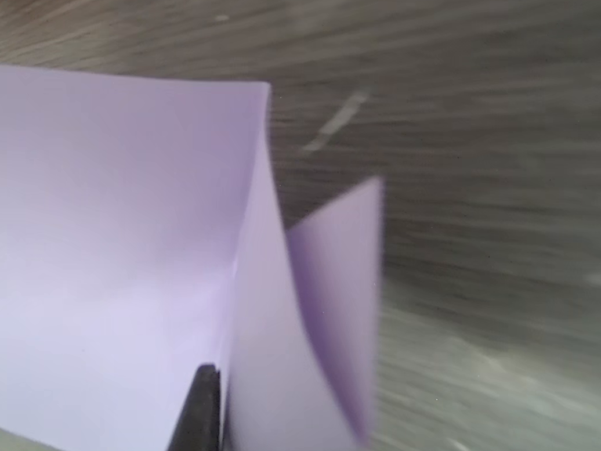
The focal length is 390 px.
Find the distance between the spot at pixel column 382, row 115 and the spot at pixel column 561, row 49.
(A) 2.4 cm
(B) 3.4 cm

B

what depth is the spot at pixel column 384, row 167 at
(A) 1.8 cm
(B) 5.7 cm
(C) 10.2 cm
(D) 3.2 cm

C

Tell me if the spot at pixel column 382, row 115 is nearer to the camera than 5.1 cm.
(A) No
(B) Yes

A

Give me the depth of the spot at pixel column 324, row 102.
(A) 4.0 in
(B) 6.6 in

A

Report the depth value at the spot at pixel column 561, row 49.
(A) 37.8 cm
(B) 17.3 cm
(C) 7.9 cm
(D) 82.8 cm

C

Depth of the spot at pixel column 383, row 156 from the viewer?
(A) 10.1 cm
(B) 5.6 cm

A

